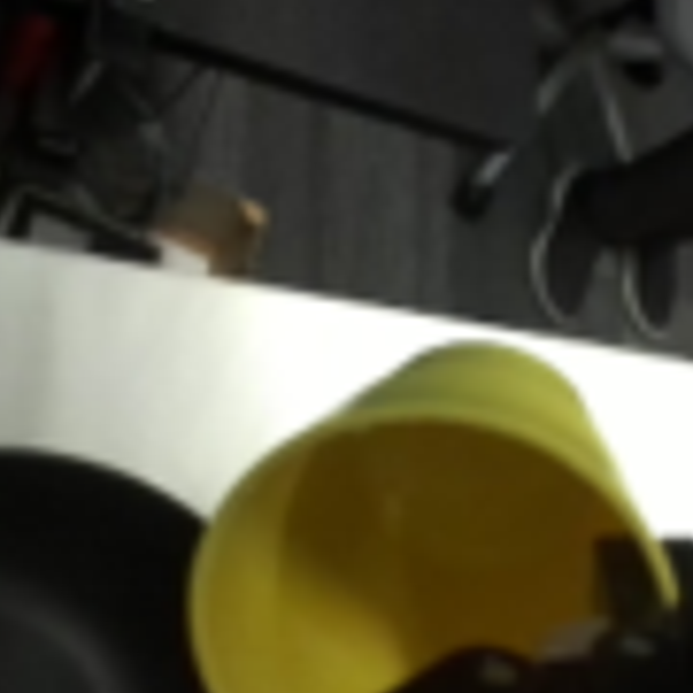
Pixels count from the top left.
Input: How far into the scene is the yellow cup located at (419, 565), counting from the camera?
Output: ~8.1 inches
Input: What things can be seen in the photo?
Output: cup, white tabletop, dark round object, shoes, floor
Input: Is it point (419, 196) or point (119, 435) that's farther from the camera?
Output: Point (419, 196)
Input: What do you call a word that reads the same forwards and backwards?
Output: a palindrome
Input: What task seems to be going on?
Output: A gripper seems to be picking up or moving a cup over a table.
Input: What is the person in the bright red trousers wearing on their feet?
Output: The trousers are dark, not red; dark shoes with pale edges.
